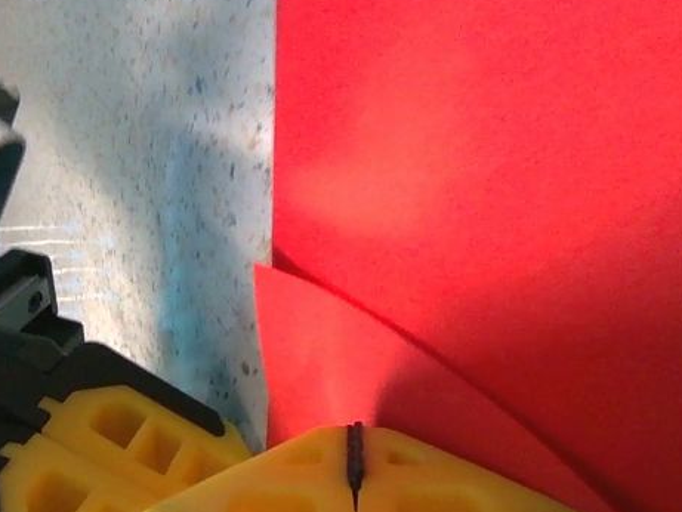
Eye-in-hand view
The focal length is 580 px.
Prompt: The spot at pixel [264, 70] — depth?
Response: 125 millimetres

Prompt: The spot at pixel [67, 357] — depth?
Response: 132 millimetres

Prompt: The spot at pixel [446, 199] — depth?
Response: 84 millimetres

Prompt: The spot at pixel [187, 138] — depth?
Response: 162 millimetres

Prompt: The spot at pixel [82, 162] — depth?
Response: 268 millimetres

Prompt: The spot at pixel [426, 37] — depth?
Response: 85 millimetres

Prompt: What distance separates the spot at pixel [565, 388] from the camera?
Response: 71 millimetres

